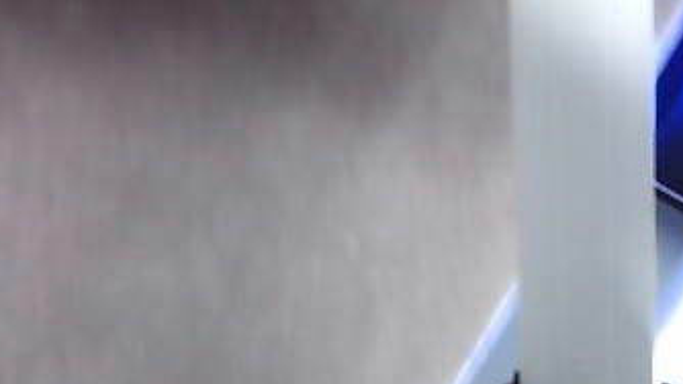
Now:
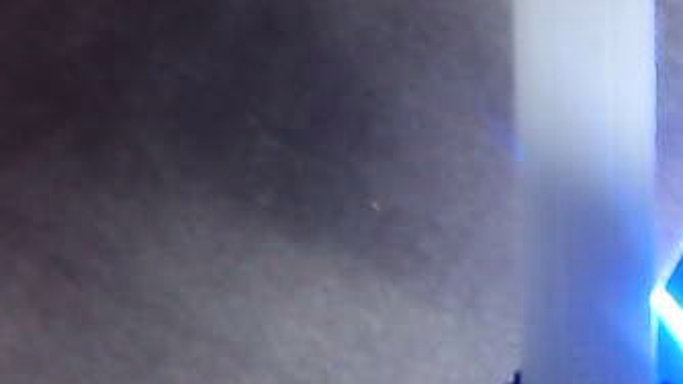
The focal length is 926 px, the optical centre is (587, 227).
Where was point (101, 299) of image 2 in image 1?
out of view
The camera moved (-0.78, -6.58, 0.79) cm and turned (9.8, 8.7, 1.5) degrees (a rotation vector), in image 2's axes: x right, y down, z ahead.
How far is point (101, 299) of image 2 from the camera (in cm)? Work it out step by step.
Match in image 1: out of view, so can't triangulate
Depth ≈ 20.0 cm
